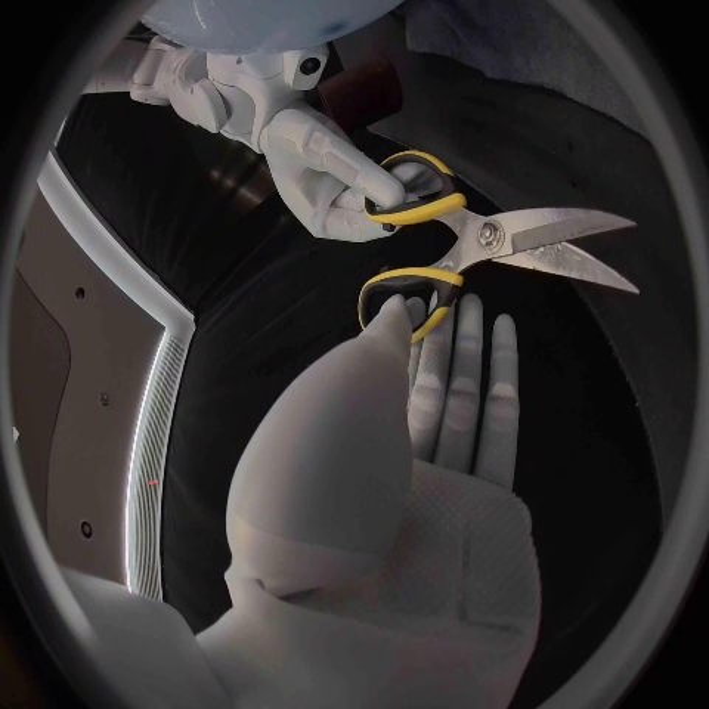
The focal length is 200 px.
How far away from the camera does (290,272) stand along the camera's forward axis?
0.85 metres

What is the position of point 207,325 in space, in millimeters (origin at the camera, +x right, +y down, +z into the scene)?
(-985, -155, 1105)

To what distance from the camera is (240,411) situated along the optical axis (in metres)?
0.65

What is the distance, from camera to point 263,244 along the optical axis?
1114 millimetres

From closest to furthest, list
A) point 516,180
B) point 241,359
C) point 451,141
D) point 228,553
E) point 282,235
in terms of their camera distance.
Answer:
1. point 516,180
2. point 451,141
3. point 228,553
4. point 241,359
5. point 282,235

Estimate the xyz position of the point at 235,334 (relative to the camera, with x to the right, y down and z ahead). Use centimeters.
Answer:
(-59.0, -8.0, 87.1)

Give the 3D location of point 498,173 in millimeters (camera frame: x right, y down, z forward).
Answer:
(130, -133, 128)

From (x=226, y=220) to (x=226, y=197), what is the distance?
12.1 centimetres

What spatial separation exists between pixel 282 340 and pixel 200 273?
99.8 centimetres

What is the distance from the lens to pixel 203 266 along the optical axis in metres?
1.07

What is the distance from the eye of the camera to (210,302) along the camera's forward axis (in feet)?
3.97

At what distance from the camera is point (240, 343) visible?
0.82 metres

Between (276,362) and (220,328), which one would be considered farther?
(220,328)

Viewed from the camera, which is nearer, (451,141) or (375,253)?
(451,141)

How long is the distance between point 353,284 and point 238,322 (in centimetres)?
63.9

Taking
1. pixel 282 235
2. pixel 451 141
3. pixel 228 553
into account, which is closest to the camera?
pixel 451 141

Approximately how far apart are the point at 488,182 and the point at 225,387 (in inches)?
37.38

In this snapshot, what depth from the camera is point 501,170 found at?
4.85 inches

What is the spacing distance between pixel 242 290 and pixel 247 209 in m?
0.39

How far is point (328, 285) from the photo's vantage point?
0.69m

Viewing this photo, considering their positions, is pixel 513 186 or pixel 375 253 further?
pixel 375 253

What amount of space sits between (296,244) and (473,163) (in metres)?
0.94

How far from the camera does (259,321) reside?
2.662 feet
